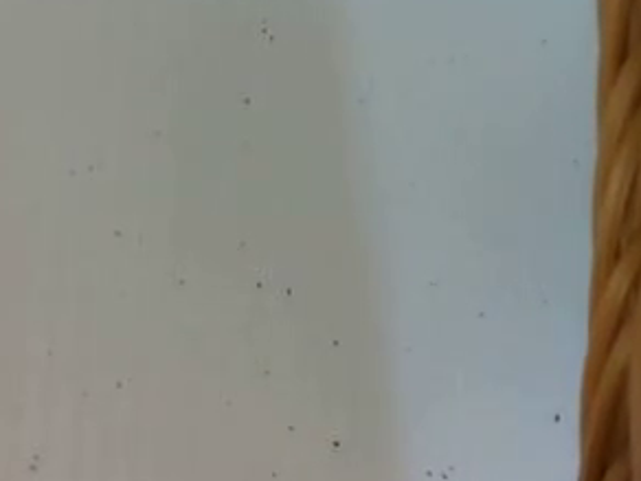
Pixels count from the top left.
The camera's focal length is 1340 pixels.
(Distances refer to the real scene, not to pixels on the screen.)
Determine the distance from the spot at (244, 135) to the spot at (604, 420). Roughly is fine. The spot at (604, 420) lies at a distance from the spot at (244, 135) of about 15 cm.
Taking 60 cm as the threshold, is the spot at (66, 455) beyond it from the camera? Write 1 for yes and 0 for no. 0
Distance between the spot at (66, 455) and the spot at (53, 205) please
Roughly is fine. The distance from the spot at (66, 455) to the spot at (53, 205) is 5 cm.
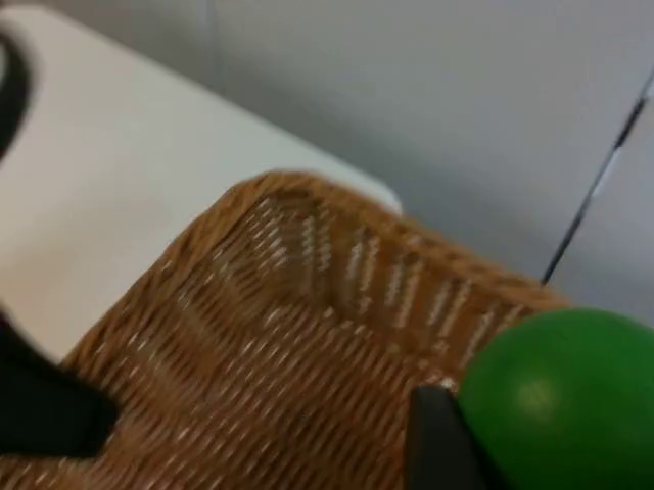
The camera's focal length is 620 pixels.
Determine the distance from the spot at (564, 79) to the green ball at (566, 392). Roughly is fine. The green ball at (566, 392) lies at a distance from the spot at (564, 79) of about 40 cm.
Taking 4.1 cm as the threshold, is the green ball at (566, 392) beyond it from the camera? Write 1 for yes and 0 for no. 1
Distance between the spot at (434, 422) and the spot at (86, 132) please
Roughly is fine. The distance from the spot at (434, 422) to the spot at (86, 132) is 54 cm.
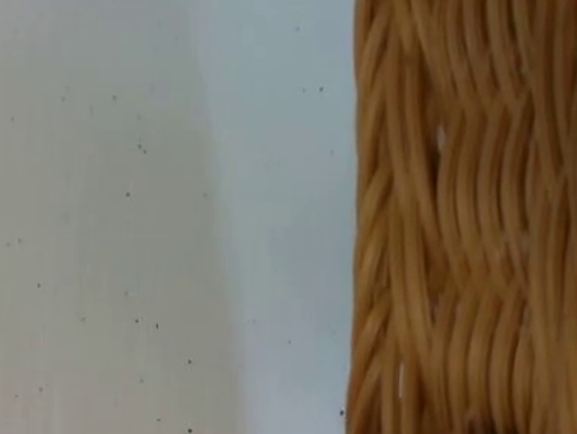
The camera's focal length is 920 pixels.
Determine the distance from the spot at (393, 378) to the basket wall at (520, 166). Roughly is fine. The basket wall at (520, 166) lies at a distance from the spot at (393, 378) of about 4 cm.
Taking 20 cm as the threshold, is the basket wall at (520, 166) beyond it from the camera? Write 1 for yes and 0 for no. 0
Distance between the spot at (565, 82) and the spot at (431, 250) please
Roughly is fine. The distance from the spot at (565, 82) to the spot at (431, 250) is 3 cm.
